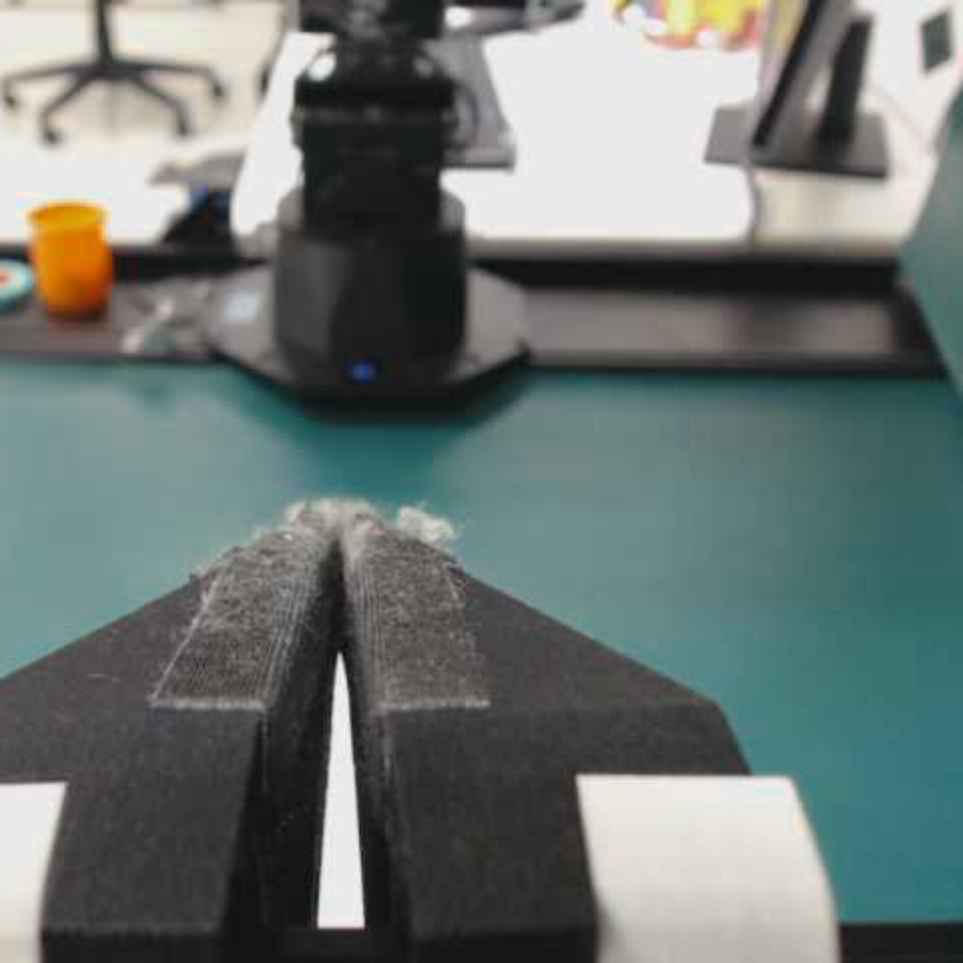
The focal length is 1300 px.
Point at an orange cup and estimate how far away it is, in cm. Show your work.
Pixel: (73, 261)
Edges: (33, 263), (111, 253)
Size in the image = √((111 − 33)² + (263 − 253)²) = 79 px
Actual size ≈ 5.1 cm
Depth = focal length × actual size / size in the image = 1300 × 5.1 / 79 = 83.9 cm
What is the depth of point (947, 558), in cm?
65.6
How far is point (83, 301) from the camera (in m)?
0.870
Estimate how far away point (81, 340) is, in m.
0.835
